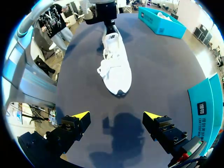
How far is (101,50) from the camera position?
340 millimetres

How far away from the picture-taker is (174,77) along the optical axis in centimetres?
25.6

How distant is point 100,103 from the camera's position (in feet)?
0.830

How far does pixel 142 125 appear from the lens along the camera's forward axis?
21.5 centimetres

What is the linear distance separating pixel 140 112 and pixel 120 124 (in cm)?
7.7

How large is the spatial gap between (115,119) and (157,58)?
32.0 centimetres

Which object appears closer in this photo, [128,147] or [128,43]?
[128,147]

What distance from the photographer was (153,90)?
9.84 inches

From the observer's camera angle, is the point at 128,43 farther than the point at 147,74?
Yes

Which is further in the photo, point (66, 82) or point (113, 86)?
point (66, 82)

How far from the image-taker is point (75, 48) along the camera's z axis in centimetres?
37.9

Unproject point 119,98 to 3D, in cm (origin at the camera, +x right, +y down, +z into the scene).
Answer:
(0.8, 4.4, 25.3)

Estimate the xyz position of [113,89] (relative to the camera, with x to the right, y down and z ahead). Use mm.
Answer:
(-11, 9, 217)

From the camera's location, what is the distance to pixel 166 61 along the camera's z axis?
0.937 feet

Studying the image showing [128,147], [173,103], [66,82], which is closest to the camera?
[128,147]

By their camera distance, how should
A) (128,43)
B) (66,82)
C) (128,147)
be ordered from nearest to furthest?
(128,147)
(66,82)
(128,43)

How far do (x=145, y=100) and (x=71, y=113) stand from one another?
0.295m

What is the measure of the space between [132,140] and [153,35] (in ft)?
1.898

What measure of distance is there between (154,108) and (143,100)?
2.04 inches

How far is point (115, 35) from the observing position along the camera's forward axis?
21.7 centimetres

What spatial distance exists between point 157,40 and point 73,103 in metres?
0.565

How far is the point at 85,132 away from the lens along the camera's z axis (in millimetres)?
219

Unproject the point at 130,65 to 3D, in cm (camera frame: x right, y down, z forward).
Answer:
(5.7, -8.6, 29.3)
